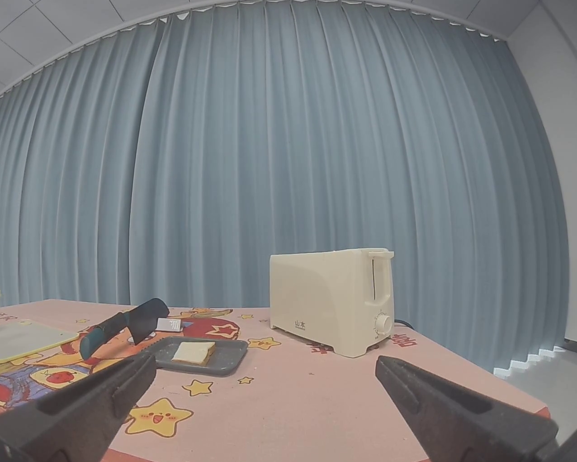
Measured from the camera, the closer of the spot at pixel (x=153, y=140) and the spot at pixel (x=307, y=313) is the spot at pixel (x=307, y=313).
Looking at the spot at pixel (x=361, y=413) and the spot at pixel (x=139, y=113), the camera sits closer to the spot at pixel (x=361, y=413).
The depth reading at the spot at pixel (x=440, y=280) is 1.2 m.
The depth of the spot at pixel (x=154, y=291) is 1.2 m.
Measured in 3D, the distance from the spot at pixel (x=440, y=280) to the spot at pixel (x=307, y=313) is 1.2 m.
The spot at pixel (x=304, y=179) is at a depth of 1.2 m.
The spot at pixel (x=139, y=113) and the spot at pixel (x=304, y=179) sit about 1.2 m from each other.
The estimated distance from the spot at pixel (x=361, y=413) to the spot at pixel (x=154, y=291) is 1.3 m.
